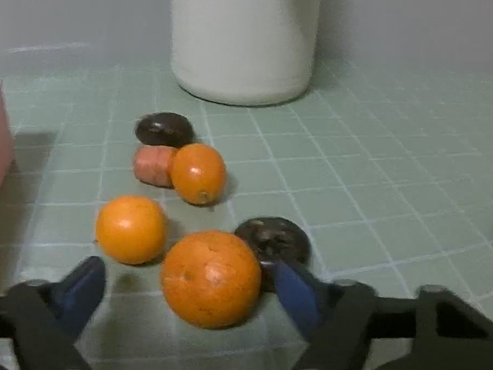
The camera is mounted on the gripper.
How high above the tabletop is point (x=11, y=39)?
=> Its height is 0.030 meters.
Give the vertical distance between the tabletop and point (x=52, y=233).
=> It's 0.000 meters up.
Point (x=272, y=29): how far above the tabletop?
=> It's 0.068 meters up.
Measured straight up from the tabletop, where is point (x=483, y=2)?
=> Its height is 0.101 meters.
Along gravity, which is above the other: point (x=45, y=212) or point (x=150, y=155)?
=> It's point (x=150, y=155).
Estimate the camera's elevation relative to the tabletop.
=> The camera is at 0.143 meters.
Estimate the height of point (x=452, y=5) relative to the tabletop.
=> It's 0.085 meters up.
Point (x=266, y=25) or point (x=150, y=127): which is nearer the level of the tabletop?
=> Point (x=150, y=127) is lower.
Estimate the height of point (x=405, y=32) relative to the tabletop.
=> It's 0.037 meters up.
